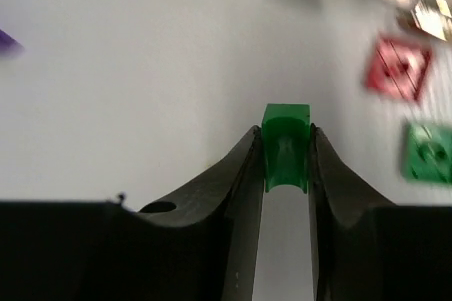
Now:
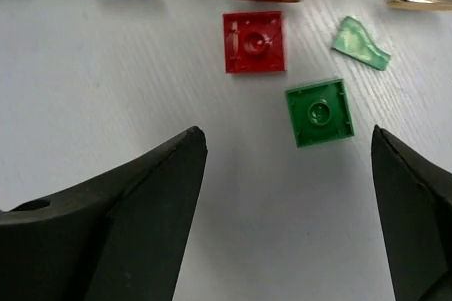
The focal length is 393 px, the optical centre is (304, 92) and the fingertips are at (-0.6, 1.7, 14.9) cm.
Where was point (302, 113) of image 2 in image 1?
[416, 147]
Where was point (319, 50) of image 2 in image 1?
[450, 94]
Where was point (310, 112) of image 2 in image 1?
[425, 150]
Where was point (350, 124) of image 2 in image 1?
out of view
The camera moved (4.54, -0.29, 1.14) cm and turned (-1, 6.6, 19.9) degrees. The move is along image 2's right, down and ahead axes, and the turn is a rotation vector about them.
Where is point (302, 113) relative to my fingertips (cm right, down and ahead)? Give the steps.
Same point in image 1: (416, 147)
Lens distortion: small
With the camera's turn undone = (416, 147) rotated by (1, -6.6, -19.9) degrees = (380, 106)
Disparity in x = 380 − 302 = 78 px
Pixels from centre = 380 − 304 = 76 px
Depth = (focal length × move right − pixels from centre × move ahead) ÷ disparity = (393 × 4.54 − 76 × 1.14) ÷ 78 = (1784.22 − 86.64) ÷ 78 = 1697.58 ÷ 78 = 21.8 cm
Right of the camera = (x − centre x) × depth ÷ focal length = (302 − 304) × 21.8 ÷ 393 = -0.1 cm
Down from the camera = (y − centre y) × depth ÷ focal length = (113 − 92) × 21.8 ÷ 393 = 1.2 cm
Offset = (right, down, depth) − fingertips = (-0.1, 1.2, 21.8) − (-0.6, 1.7, 14.9) = (0.5, -0.5, 6.9) cm
Between the fingers? no
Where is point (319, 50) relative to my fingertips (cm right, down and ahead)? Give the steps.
Same point in image 1: (450, 94)
Lens distortion: small
With the camera's turn undone = (450, 94) rotated by (1, -6.6, -19.9) degrees = (393, 47)
Disparity in x = 393 − 319 = 74 px
Pixels from centre = 393 − 304 = 89 px
Depth = (focal length × move right − pixels from centre × move ahead) ÷ disparity = (393 × 4.54 − 89 × 1.14) ÷ 74 = (1784.22 − 101.46) ÷ 74 = 1682.76 ÷ 74 = 22.7 cm
Right of the camera = (x − centre x) × depth ÷ focal length = (319 − 304) × 22.7 ÷ 393 = 0.9 cm
Down from the camera = (y − centre y) × depth ÷ focal length = (50 − 92) × 22.7 ÷ 393 = -2.4 cm
Offset = (right, down, depth) − fingertips = (0.9, -2.4, 22.7) − (-0.6, 1.7, 14.9) = (1.5, -4.1, 7.8) cm
Between the fingers? no
